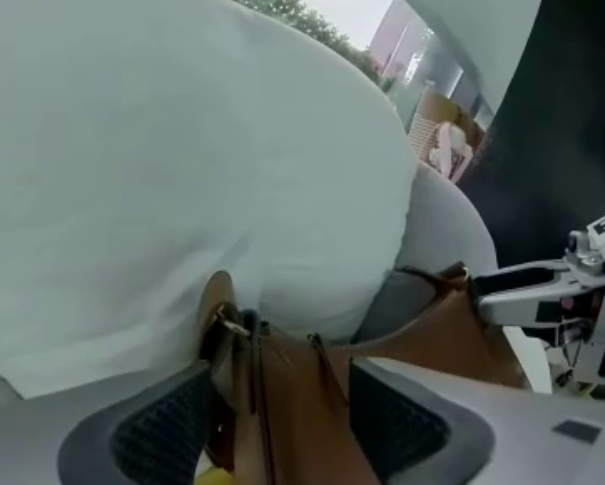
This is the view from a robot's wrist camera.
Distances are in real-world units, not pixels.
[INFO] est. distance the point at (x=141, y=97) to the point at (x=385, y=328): 29.7 cm
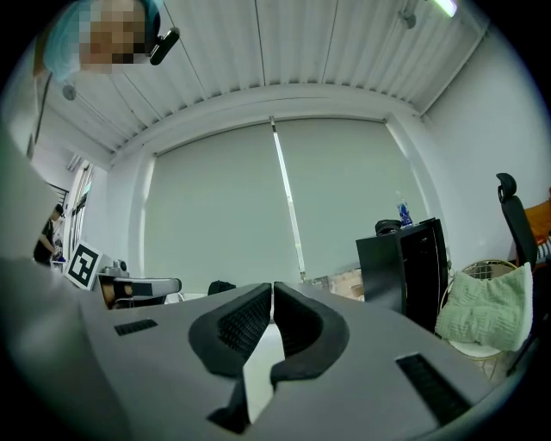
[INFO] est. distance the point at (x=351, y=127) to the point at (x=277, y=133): 100.3 cm
